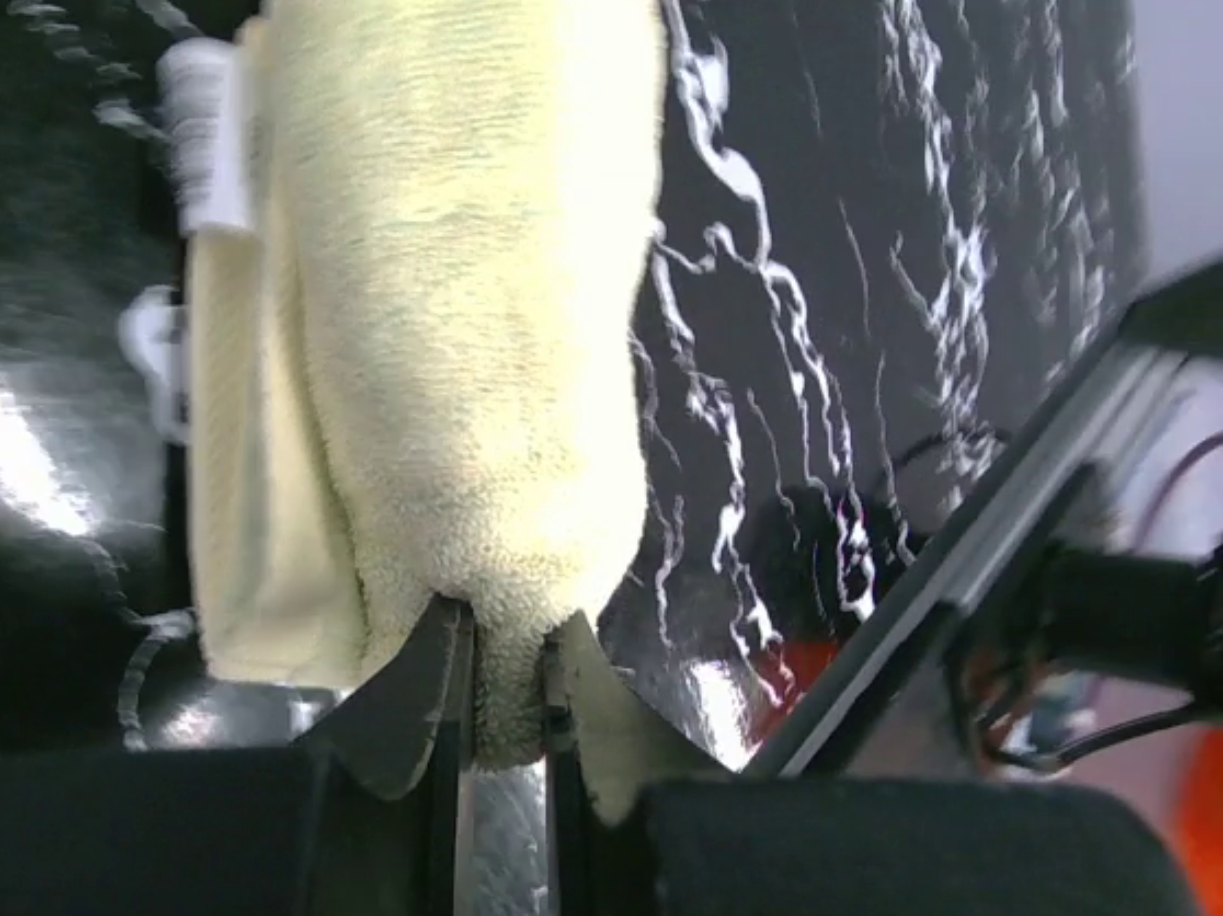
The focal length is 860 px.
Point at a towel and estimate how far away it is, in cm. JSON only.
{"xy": [426, 434], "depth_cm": 12.7}
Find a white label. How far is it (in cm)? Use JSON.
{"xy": [202, 69], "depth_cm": 14.2}
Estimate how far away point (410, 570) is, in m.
0.14
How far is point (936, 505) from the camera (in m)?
0.36
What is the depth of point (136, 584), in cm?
15.3
